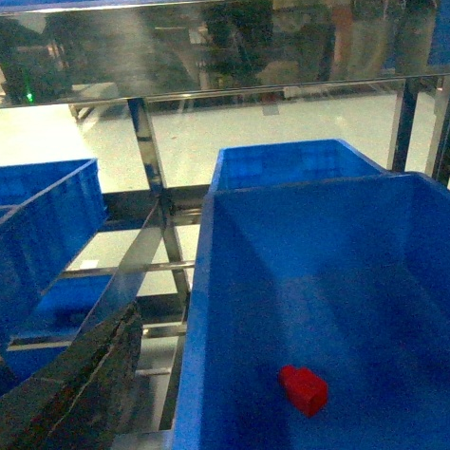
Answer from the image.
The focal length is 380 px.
By how much should the gripper move forward to bring its tips level with the red block at pixel 303,388? Give it in inches.

7.6

Should the end effector go left or right so it's aligned with the red block at pixel 303,388?

right

What is the remaining forward travel for the fingers to reach the bin at pixel 196,307? Give it in inches.

7.2

To line the tool tip up with the red block at pixel 303,388, do you move up or down in the image?

down

Is the bin at pixel 196,307 positioned to the left or right of the gripper in this frame?

left

